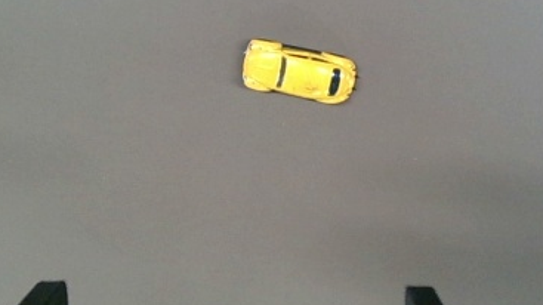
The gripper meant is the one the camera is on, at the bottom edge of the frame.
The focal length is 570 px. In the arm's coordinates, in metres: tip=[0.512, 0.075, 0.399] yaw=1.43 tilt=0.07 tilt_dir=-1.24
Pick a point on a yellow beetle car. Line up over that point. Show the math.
Yellow beetle car: at (296, 71)
Going straight down, the gripper lands at: (288, 93)
Error right in the image: about 0.008 m
Error up in the image: about 0.022 m
Image right, in the arm's axes = (cos(yaw), sin(yaw)) = (cos(1.43), sin(1.43)) = (0.140, 0.990)
Image up, in the arm's axes = (-sin(yaw), cos(yaw)) = (-0.990, 0.140)
Move = error right * image right + error up * image up = 0.008 * (0.140, 0.990) + 0.022 * (-0.990, 0.140) = (-0.021, 0.011) m
New position = tip + move = (0.512, 0.075) + (-0.021, 0.011) = (0.491, 0.086) m
Distance to move = sqrt((-0.021)^2 + 0.011^2) = 0.024 m
Lined up already (within 0.02 m)? 0.024 >= 0.02, so no
